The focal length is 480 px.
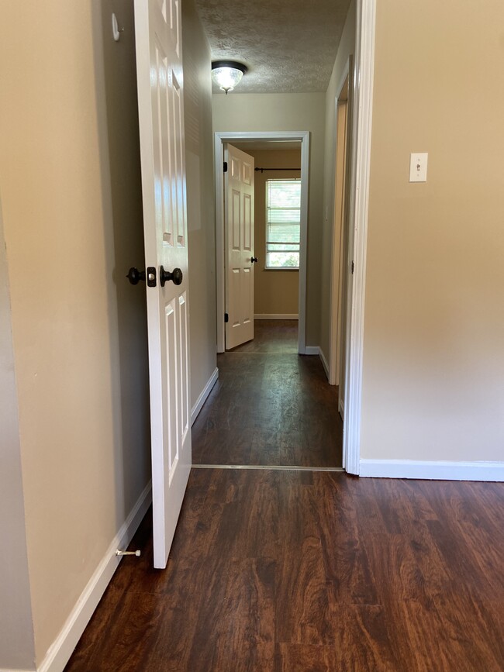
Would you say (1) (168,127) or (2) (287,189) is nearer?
(1) (168,127)

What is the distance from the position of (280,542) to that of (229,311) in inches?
132

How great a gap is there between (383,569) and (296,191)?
580 centimetres

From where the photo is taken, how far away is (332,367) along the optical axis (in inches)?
148

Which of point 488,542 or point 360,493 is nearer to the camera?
point 488,542

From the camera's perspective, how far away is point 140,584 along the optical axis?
150 cm

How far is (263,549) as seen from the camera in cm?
168

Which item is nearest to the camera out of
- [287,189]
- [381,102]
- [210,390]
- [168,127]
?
[168,127]

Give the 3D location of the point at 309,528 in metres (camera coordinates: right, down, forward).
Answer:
(0.22, 0.72, 1.81)

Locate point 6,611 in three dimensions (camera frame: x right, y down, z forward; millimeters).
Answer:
(-533, 598, 1054)

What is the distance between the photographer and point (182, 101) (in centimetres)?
199

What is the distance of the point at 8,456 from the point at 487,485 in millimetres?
1982

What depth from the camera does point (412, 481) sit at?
219cm

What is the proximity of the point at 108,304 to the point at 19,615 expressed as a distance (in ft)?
2.72

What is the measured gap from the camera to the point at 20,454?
39.3 inches

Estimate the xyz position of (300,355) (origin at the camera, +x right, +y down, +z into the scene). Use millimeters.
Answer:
(477, 191, 4777)

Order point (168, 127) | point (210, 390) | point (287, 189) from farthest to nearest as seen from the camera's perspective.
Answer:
point (287, 189) > point (210, 390) > point (168, 127)

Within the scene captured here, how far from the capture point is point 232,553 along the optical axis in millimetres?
1660

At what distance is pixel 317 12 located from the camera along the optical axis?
2.87 m

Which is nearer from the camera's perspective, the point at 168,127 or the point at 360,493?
the point at 168,127

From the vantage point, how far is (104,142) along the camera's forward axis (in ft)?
4.74

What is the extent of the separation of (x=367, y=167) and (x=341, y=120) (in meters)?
1.62

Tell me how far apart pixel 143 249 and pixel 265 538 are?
1.17 meters
